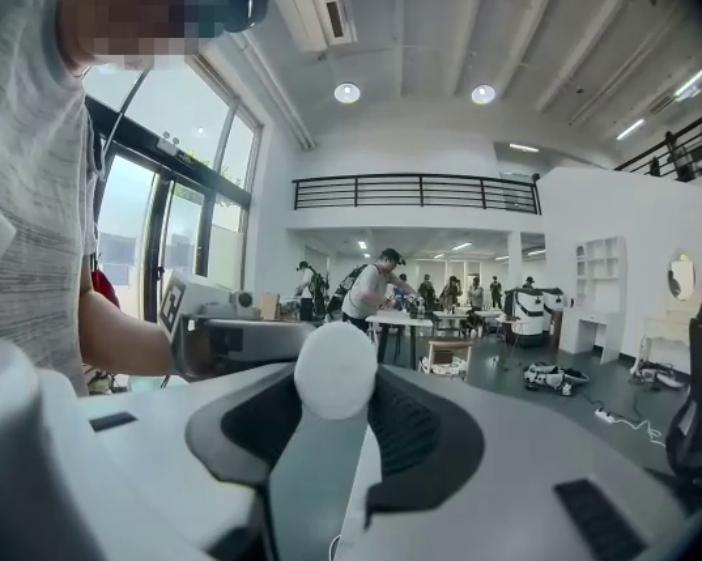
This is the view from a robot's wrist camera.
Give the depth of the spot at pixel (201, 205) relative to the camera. 2.41 m
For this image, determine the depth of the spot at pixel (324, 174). 4.49 m
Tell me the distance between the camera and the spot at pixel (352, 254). 6.63 m
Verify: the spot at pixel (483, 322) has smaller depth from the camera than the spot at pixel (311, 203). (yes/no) yes
